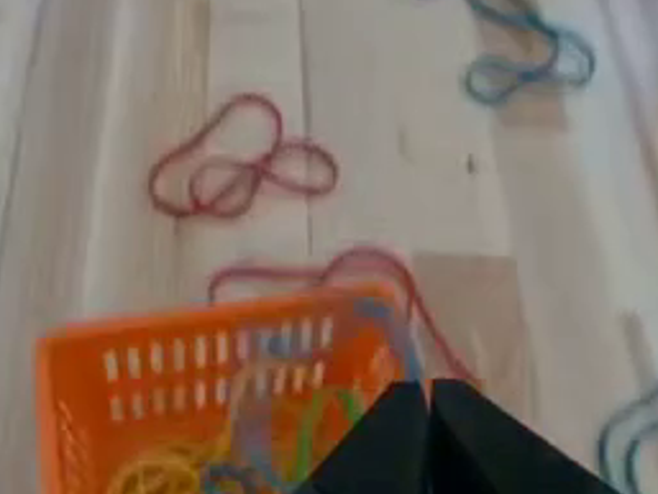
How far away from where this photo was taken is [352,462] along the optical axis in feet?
0.26

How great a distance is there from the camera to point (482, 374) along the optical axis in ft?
1.07

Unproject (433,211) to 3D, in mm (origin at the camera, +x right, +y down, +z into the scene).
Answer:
(47, -16, 368)

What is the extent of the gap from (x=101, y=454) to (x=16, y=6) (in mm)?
225

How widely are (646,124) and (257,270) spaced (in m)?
0.22

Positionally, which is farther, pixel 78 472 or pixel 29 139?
pixel 29 139

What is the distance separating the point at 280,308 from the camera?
0.27 metres

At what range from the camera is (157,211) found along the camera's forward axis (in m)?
0.34

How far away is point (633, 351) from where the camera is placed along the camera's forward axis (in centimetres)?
34.4

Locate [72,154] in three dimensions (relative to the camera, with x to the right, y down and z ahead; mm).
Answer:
(-107, -38, 353)

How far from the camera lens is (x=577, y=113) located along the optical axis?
1.366 ft

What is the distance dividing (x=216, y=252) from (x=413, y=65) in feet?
0.49

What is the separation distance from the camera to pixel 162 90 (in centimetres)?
38.1

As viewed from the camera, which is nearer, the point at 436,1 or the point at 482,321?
the point at 482,321

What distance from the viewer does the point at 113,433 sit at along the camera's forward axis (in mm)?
285

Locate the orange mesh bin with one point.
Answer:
(206,441)

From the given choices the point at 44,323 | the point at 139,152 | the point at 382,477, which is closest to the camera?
the point at 382,477

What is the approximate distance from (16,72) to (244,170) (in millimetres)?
111
